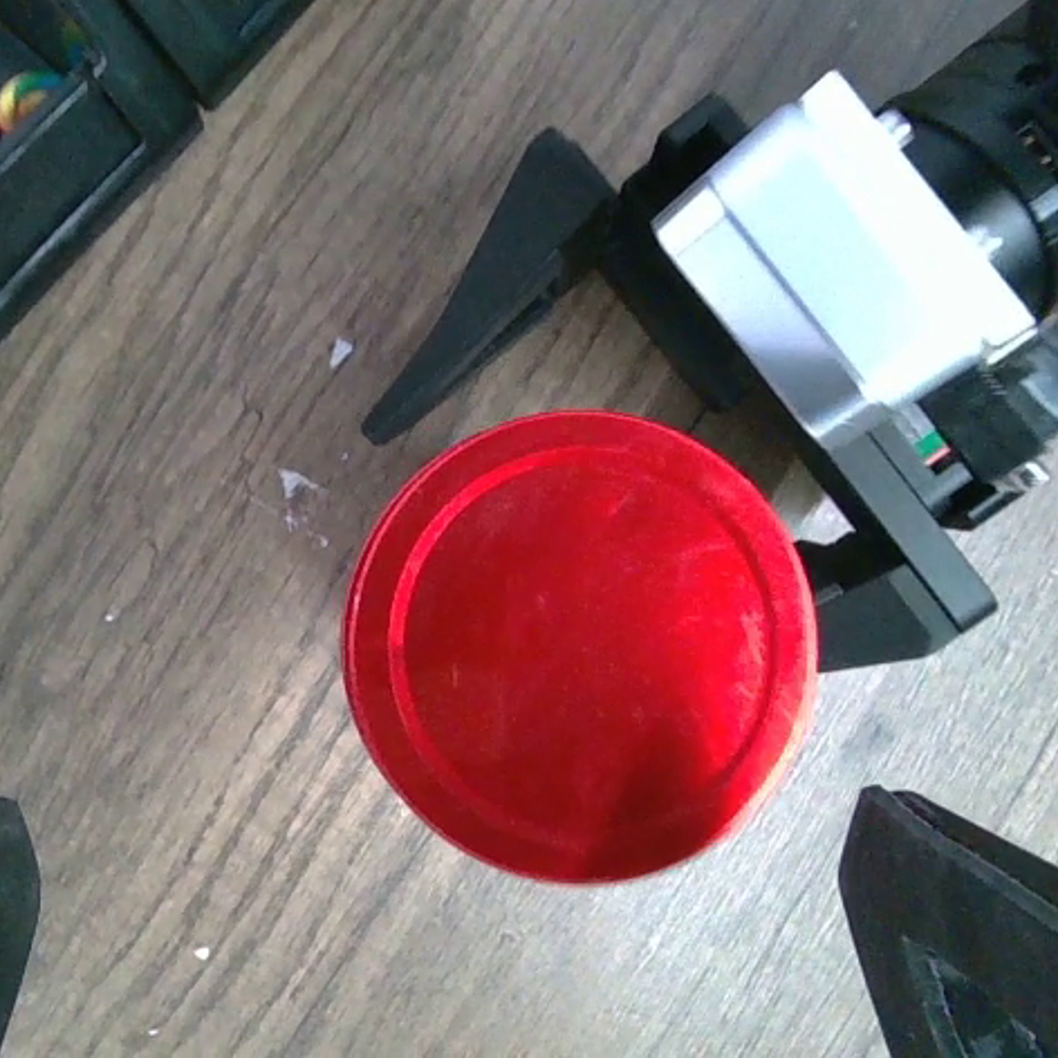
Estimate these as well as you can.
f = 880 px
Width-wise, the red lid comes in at 6.4 cm.
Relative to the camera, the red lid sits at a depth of 12.0 cm.
